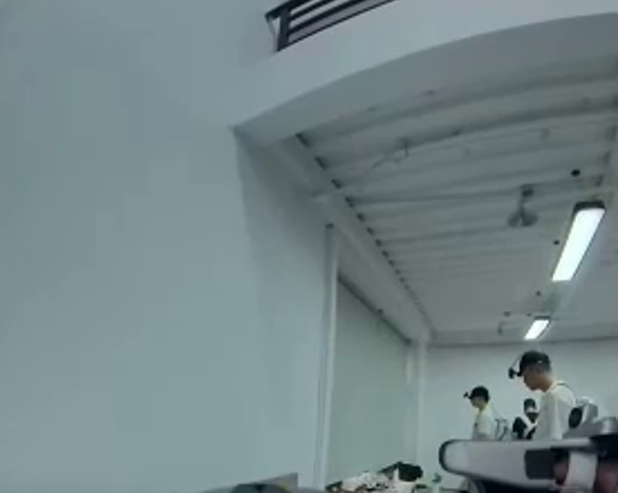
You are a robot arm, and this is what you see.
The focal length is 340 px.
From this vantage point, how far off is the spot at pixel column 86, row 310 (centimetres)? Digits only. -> 84
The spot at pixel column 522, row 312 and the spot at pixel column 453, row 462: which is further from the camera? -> spot at pixel column 522, row 312
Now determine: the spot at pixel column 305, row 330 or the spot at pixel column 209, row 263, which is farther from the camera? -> spot at pixel column 305, row 330
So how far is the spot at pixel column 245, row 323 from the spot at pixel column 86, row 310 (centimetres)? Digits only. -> 78
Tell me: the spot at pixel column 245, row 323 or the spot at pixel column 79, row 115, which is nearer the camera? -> spot at pixel column 79, row 115
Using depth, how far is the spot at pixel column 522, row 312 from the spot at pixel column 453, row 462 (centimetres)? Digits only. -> 545
